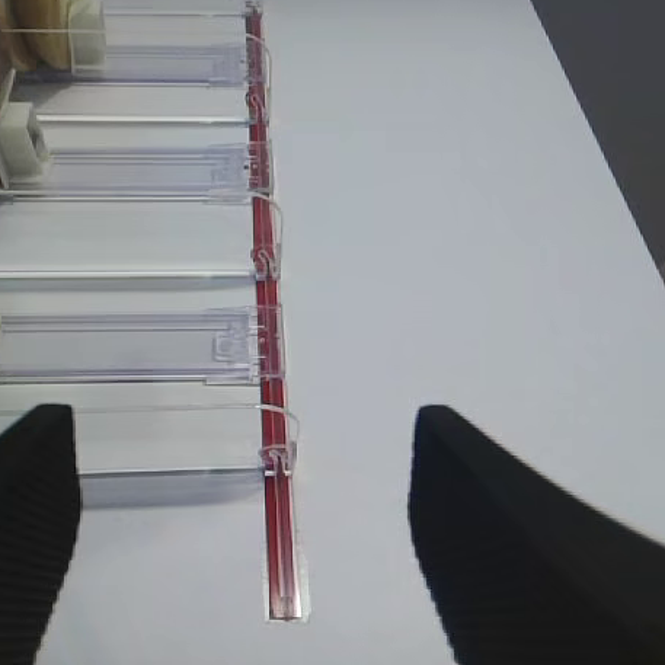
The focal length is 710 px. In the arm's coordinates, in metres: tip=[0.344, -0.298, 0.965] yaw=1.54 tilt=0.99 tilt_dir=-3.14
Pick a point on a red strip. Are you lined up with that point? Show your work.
Red strip: pixel (280, 520)
Spot straight below the gripper: (265, 629)
Offset right in the picture ≈ 0.006 m
Offset up in the picture ≈ 0.040 m
Picture right, in the arm's axes = (cos(yaw), sin(yaw)) = (cos(1.54), sin(1.54)) = (0.031, 1.000)
Picture up, in the arm's axes = (-sin(yaw), cos(yaw)) = (-1.000, 0.031)
Move = offset right × picture right + offset up × picture up = 0.006 × (0.031, 1.000) + 0.040 × (-1.000, 0.031) = (-0.040, 0.007) m
Goal = tip + move = (0.344, -0.298) + (-0.040, 0.007) = (0.304, -0.291) m
Distance to move = √((-0.040)² + 0.007²) = 0.041 m
Lined up (within 0.02 m)? 0.041 ≥ 0.02, so no
